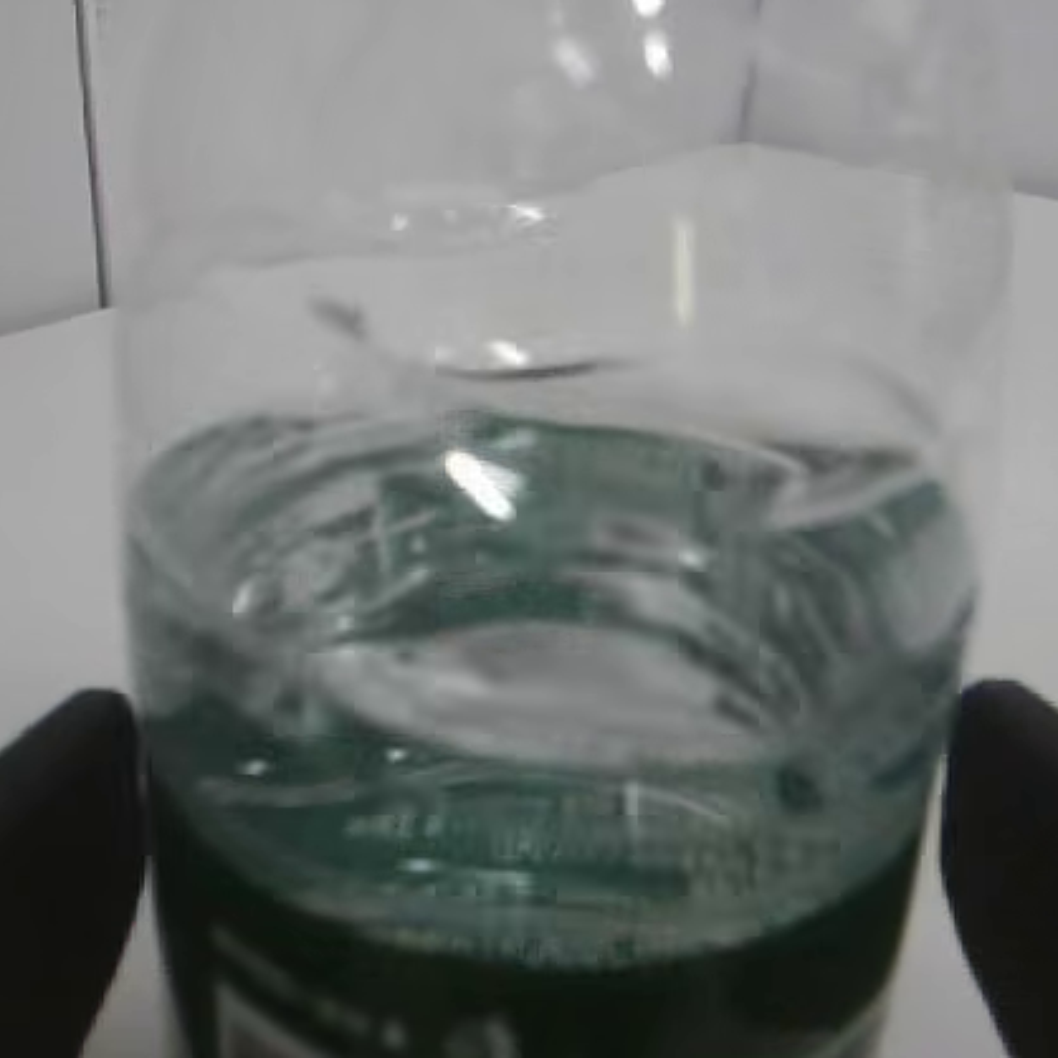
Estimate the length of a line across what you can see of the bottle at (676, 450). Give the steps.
Actual size ~ 21.6 cm
Edges: (125, 450), (980, 450)
Size in the image = 980 - 125 = 855 px
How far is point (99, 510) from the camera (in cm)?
27.3
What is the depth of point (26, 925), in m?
0.095
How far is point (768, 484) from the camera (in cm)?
30.2
